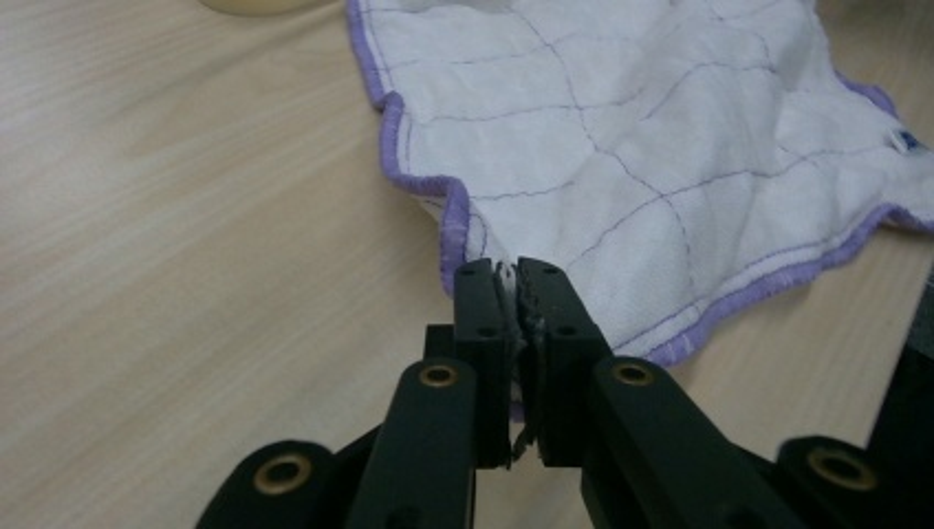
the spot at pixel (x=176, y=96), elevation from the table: 0 millimeters.
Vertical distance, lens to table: 130 millimeters.
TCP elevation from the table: 35 millimeters.
